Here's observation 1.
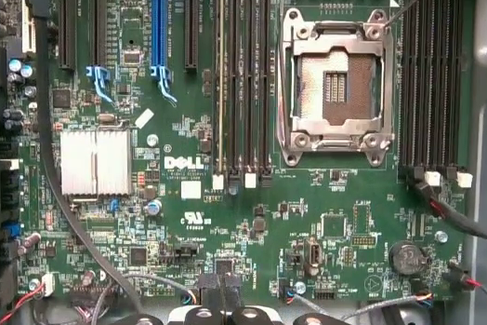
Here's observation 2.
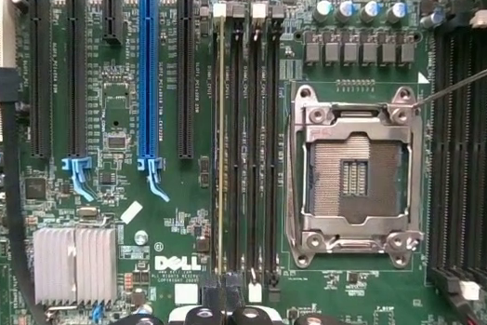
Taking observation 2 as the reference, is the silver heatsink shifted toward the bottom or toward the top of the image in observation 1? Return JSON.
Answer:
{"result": "toward the top"}
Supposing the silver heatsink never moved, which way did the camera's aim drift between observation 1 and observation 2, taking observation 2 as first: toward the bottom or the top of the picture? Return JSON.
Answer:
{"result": "the bottom"}
